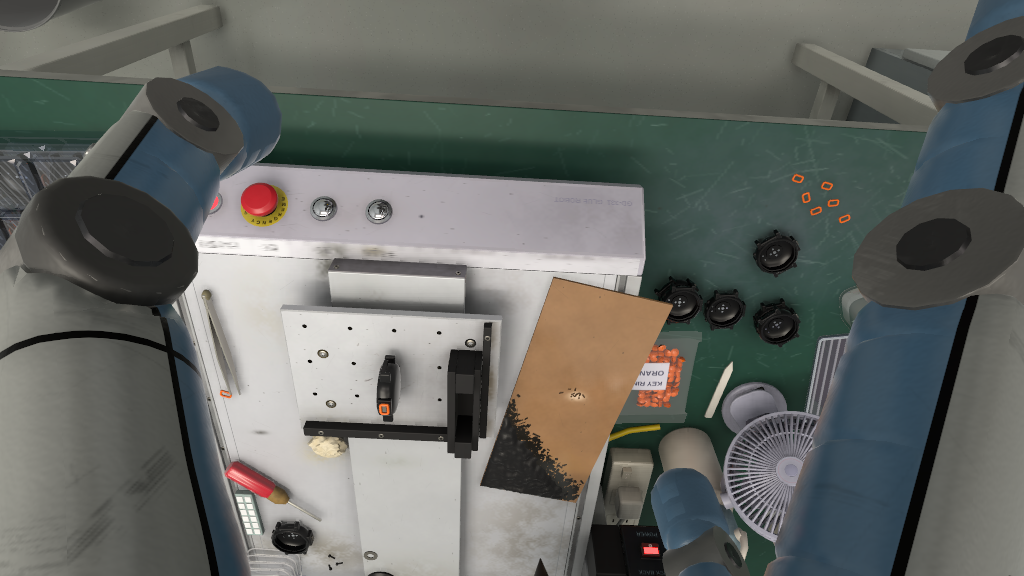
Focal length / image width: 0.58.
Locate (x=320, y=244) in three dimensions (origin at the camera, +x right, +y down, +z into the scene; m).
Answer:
(-0.160, -0.036, 0.501)

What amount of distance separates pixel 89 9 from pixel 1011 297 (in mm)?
1578

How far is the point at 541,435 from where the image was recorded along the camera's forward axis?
24.21 inches

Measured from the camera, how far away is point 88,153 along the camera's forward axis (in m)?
0.07

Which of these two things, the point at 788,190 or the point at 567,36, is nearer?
the point at 788,190

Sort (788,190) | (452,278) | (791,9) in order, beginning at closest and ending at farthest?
(452,278) → (788,190) → (791,9)

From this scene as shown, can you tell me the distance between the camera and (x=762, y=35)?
123.9 centimetres

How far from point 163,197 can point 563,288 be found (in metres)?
0.46

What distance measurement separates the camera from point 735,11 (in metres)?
1.22

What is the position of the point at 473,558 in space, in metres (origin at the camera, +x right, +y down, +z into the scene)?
(-0.047, 0.329, 0.731)

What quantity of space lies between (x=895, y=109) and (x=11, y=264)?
110.3 centimetres

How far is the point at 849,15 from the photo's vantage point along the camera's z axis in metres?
1.22

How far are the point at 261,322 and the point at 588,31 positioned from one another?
969mm

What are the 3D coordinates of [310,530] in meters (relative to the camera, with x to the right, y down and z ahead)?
(-0.234, 0.282, 0.699)

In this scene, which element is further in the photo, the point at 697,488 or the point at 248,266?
the point at 248,266

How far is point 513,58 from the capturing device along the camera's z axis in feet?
4.15

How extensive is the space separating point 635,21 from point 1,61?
1335mm

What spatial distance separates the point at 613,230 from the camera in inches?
20.21

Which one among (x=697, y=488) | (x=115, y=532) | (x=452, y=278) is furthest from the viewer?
(x=452, y=278)

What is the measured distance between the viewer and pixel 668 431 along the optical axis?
0.80 metres

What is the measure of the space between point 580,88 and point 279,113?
1277 millimetres

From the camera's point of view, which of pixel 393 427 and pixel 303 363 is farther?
pixel 393 427

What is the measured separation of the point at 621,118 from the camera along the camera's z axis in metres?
0.58
